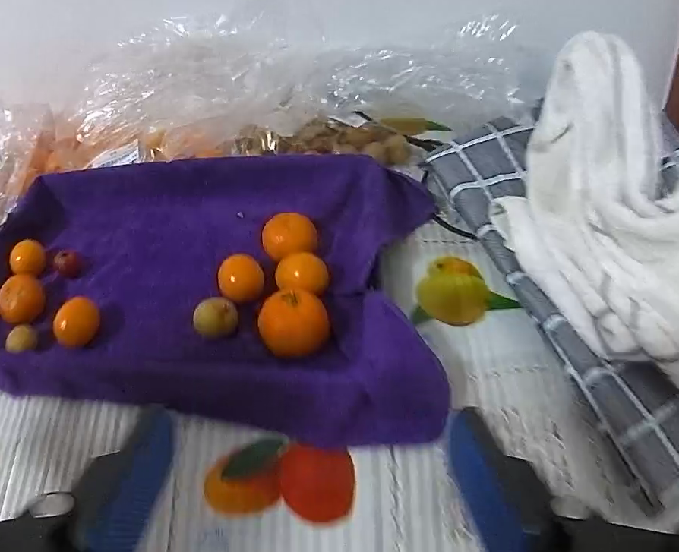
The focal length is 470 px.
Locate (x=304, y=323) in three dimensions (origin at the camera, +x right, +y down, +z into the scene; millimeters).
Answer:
(-20, 27, 267)

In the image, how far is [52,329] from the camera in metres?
0.30

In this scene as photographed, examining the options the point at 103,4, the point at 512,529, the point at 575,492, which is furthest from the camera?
the point at 103,4

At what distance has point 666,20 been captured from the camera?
0.38 metres

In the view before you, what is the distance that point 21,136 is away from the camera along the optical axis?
15.29 inches

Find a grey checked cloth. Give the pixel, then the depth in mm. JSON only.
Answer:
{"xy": [645, 398], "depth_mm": 225}

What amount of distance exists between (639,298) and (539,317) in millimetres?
67

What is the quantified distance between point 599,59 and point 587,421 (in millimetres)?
241

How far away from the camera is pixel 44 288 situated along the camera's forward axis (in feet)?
1.08

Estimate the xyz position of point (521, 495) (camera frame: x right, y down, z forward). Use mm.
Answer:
(37, 43, 80)

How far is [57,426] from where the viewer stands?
25.4 cm

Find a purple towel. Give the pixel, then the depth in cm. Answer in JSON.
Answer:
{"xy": [166, 208], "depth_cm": 38.8}

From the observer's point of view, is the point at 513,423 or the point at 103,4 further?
the point at 103,4

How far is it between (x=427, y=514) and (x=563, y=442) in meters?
0.09

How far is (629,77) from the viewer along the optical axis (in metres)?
0.25

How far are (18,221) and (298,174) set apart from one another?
254 millimetres

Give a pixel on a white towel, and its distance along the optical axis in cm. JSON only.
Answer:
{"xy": [622, 231], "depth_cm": 24.5}

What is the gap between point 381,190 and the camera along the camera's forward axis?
13.58 inches

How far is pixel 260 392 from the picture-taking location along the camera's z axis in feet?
0.80

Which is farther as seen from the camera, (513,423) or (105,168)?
(105,168)
